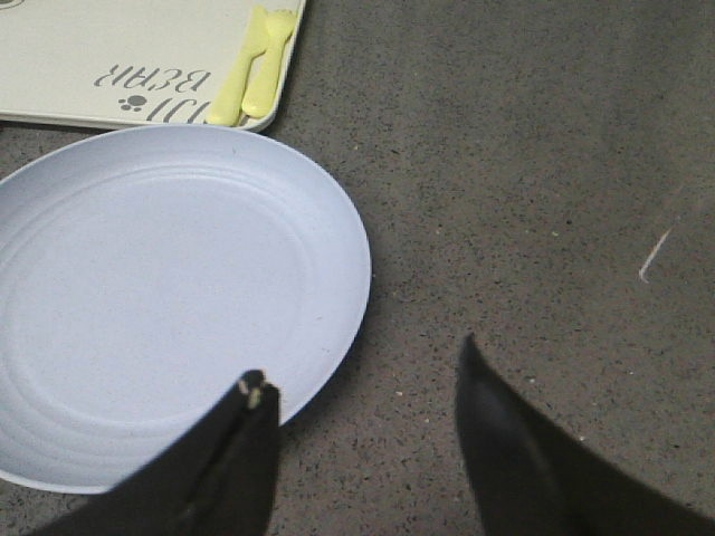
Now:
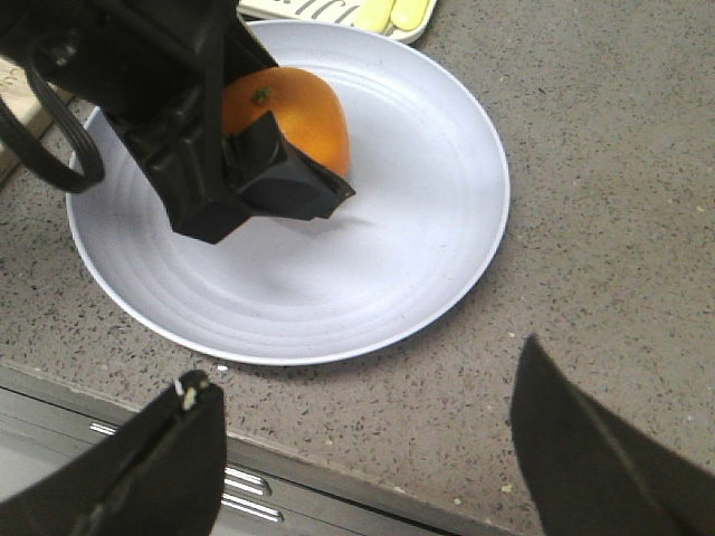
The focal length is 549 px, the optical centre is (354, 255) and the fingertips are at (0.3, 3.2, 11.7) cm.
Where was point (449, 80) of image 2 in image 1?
[303, 160]
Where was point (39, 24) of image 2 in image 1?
out of view
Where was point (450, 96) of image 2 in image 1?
[306, 174]
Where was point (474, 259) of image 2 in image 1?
[347, 326]
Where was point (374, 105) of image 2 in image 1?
[235, 193]
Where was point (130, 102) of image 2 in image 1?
out of view
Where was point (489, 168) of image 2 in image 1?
[350, 234]
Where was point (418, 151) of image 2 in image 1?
[283, 229]
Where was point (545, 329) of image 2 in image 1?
[432, 380]
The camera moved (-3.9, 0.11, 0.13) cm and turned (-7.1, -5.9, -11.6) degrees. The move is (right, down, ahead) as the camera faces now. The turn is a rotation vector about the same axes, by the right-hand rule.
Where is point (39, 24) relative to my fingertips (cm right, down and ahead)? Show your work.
Match in image 1: out of view, so can't triangulate
Depth by eye: about 16.5 cm
Right of the camera = (x - centre x) * depth / focal length = (39 - 354) * 16.5 / 549 = -9.5 cm
Down from the camera = (y - centre y) * depth / focal length = (24 - 255) * 16.5 / 549 = -6.9 cm
From the fingertips = (right, down, depth) - fingertips = (-9.5, -6.9, 16.5) - (0.3, 3.2, 11.7) = (-9.8, -10.1, 4.8) cm
Would the fingertips close on that exact spot? no
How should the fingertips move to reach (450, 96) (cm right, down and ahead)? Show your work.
Match in image 1: (306, 174)
Lens distortion: small
Corrected for the turn = (306, 174) rotated by (7.1, 5.9, 11.6) degrees = (386, 101)
Disparity in x = 386 - 450 = -64 px
Pixels from centre = 386 - 354 = 32 px
Depth = (focal length * move right - pixels from centre * move ahead) / disparity = (549 * (-3.9) - 32 * 0.13) / (-64) = (-2141.1 - 4.16) / (-64) = -2145.26 / (-64) = 33.5 cm
Right of the camera = (x - centre x) * depth / focal length = (450 - 354) * 33.5 / 549 = 5.9 cm
Down from the camera = (y - centre y) * depth / focal length = (96 - 255) * 33.5 / 549 = -9.7 cm
From the fingertips = (right, down, depth) - fingertips = (5.9, -9.7, 33.5) - (0.3, 3.2, 11.7) = (5.6, -12.9, 21.8) cm
Would the fingertips close on that exact spot? no
